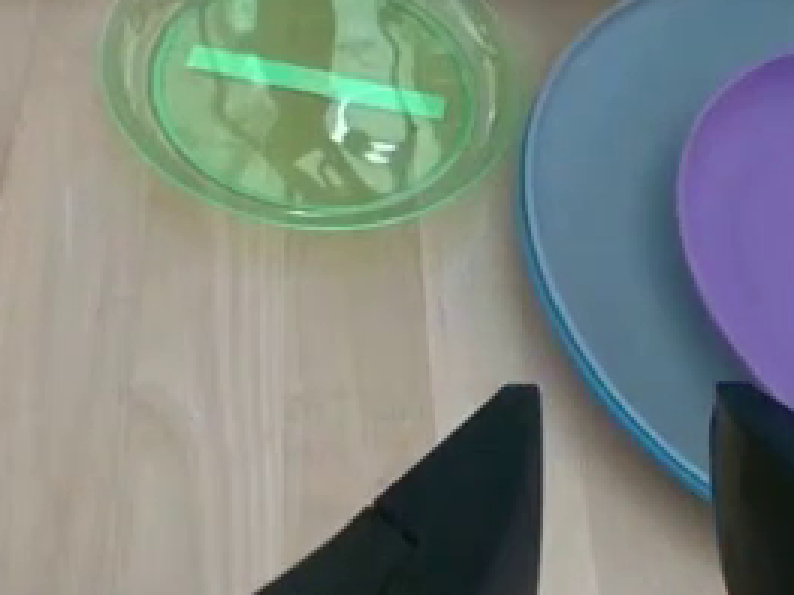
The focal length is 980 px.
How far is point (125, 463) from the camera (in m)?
0.286
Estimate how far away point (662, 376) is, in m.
0.332
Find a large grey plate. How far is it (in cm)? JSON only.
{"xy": [647, 64], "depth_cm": 41.2}
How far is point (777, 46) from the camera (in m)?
0.438
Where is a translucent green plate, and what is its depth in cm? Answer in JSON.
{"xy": [303, 61], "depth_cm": 38.4}
